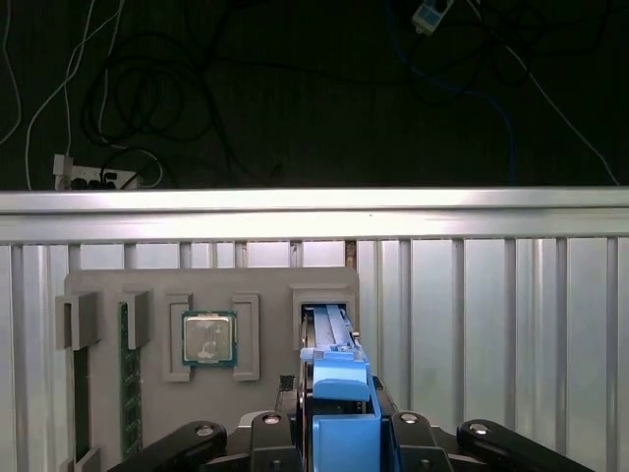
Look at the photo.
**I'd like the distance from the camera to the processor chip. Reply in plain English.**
About 0.258 m from the camera.

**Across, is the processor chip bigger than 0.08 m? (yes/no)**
No

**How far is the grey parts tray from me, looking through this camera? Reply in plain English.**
0.272 m from the camera.

